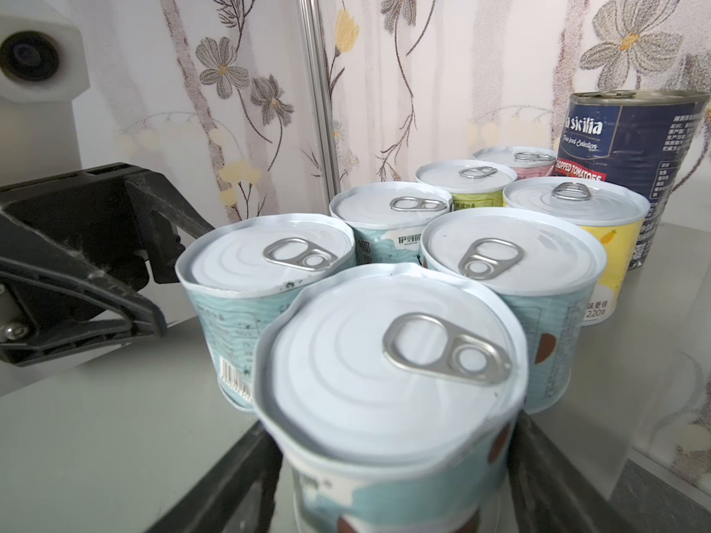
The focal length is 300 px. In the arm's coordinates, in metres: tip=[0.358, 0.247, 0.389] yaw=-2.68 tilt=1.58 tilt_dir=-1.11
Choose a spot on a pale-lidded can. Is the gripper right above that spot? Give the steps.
Pale-lidded can: at (391, 376)
Going straight down, the gripper lands at: (389, 427)
Error right in the picture ≈ 0.001 m
Error up in the picture ≈ -0.007 m, ignoring height (the point only appears above the landing spot because of the viewpoint)
Picture right, in the arm's axes = (cos(yaw), sin(yaw)) = (cos(-2.68), sin(-2.68)) = (-0.895, -0.445)
Picture up, in the arm's axes = (-sin(yaw), cos(yaw)) = (0.445, -0.895)
Move = error right × picture right + error up × picture up = 0.001 × (-0.895, -0.445) + (-0.007) × (0.445, -0.895) = (-0.004, 0.006) m
New position = tip + move = (0.358, 0.247) + (-0.004, 0.006) = (0.354, 0.253) m
Length of the move = √((-0.004)² + 0.006²) = 0.007 m
Lined up (within 0.02 m)? 0.007 < 0.02, so yes
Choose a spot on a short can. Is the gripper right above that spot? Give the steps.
Short can: at (601, 206)
Going straight down, the gripper lands at: (389, 427)
Error right in the picture ≈ 0.118 m
Error up in the picture ≈ 0.098 m
Picture right, in the arm's axes = (cos(yaw), sin(yaw)) = (cos(-2.68), sin(-2.68)) = (-0.895, -0.445)
Picture up, in the arm's axes = (-sin(yaw), cos(yaw)) = (0.445, -0.895)
Move = error right × picture right + error up × picture up = 0.118 × (-0.895, -0.445) + 0.098 × (0.445, -0.895) = (-0.062, -0.140) m
New position = tip + move = (0.358, 0.247) + (-0.062, -0.140) = (0.296, 0.107) m
Length of the move = √((-0.062)² + (-0.140)²) = 0.153 m
Lined up (within 0.02 m)? 0.153 ≥ 0.02, so no
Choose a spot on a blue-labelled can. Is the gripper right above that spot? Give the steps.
Blue-labelled can: at (388, 212)
Going straight down, the gripper lands at: (389, 427)
Error right in the picture ≈ 0.000 m
Error up in the picture ≈ 0.105 m
Picture right, in the arm's axes = (cos(yaw), sin(yaw)) = (cos(-2.68), sin(-2.68)) = (-0.895, -0.445)
Picture up, in the arm's axes = (-sin(yaw), cos(yaw)) = (0.445, -0.895)
Move = error right × picture right + error up × picture up = 0.000 × (-0.895, -0.445) + 0.105 × (0.445, -0.895) = (0.047, -0.094) m
New position = tip + move = (0.358, 0.247) + (0.047, -0.094) = (0.405, 0.153) m
Length of the move = √(0.047² + (-0.094)²) = 0.105 m
Lined up (within 0.02 m)? 0.105 ≥ 0.02, so no
